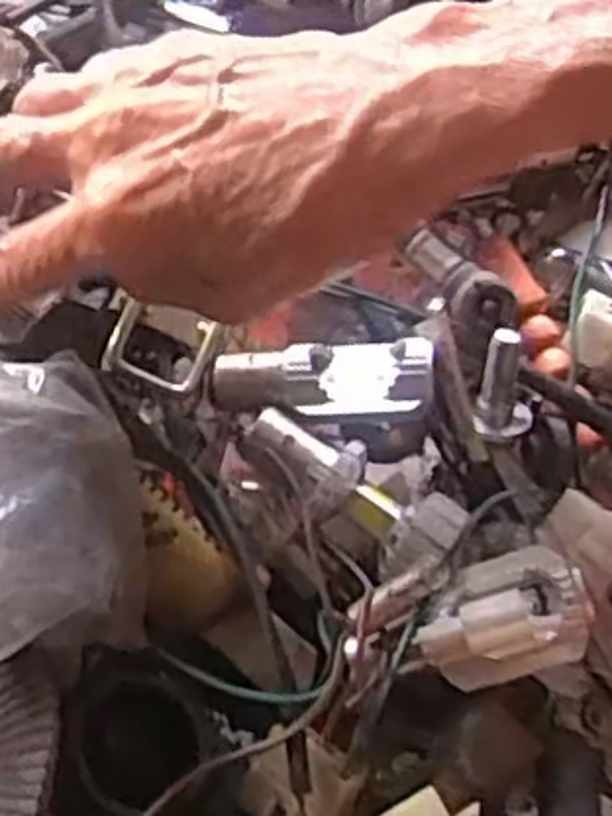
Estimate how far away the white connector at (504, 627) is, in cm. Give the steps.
Opposite edges: (415, 647), (587, 590)
True size ≈ 5.1 cm
Apparent size = √((587 - 415)² + (647 - 590)²) = 181 px
Focal length ≈ 1110 px
Distance = focal length × true size / apparent size = 1110 × 5.1 / 181 = 31.3 cm
